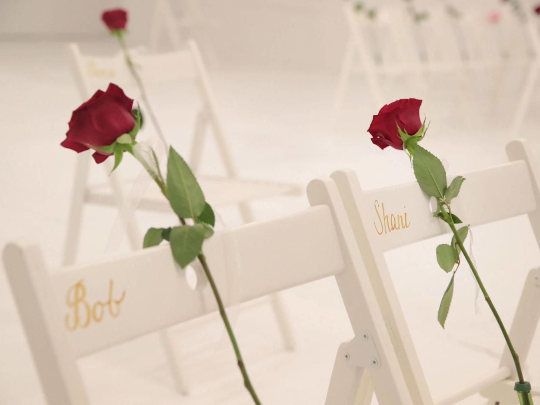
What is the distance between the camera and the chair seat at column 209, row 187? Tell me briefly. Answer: The depth is 7.5 feet.
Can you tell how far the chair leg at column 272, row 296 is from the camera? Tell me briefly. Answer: It's 7.4 feet away.
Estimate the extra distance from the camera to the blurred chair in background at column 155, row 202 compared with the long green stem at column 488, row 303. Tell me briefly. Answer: Estimated 2.3 feet.
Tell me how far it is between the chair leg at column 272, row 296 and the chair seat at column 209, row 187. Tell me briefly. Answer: Somewhere around 0.9 feet.
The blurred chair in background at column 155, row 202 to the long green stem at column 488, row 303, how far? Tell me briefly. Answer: That's roughly 3.0 feet.
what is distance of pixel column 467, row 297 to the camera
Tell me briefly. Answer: Its depth is about 7.5 feet.
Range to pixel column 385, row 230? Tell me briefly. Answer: It's about 4.8 feet away.
